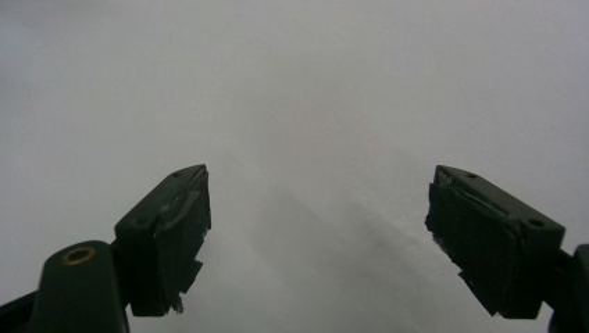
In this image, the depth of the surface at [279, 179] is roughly 5.4 in.
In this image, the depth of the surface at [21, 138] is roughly 5.7 in.
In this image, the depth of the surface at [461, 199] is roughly 3.1 in.
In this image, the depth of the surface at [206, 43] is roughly 6.8 in.
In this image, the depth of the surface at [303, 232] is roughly 5.0 in.
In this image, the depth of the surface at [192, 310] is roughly 4.5 in.
